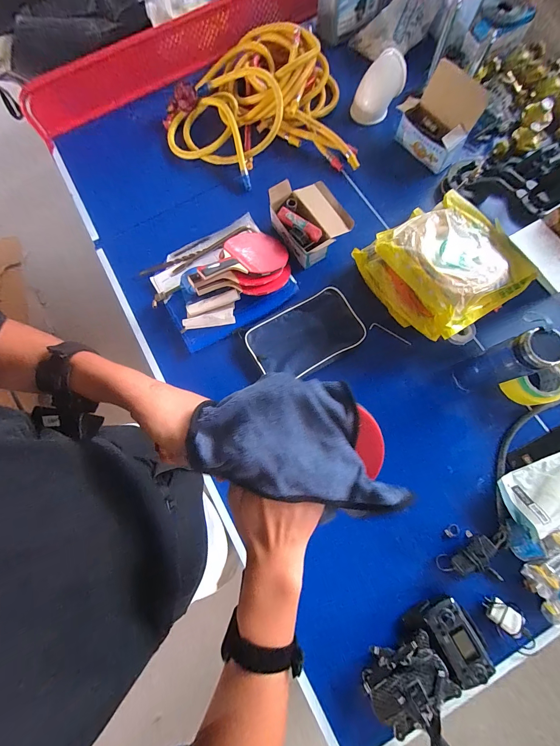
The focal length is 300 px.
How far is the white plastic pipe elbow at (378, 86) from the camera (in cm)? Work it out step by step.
Endpoints: (402, 53), (357, 123)
Real size: about 24.5 cm
Apparent size = sqrt((402 - 357)^2 + (123 - 53)^2) = 83 px
Distance = focal length * real size / apparent size = 300 * 24.5 / 83 = 88.6 cm
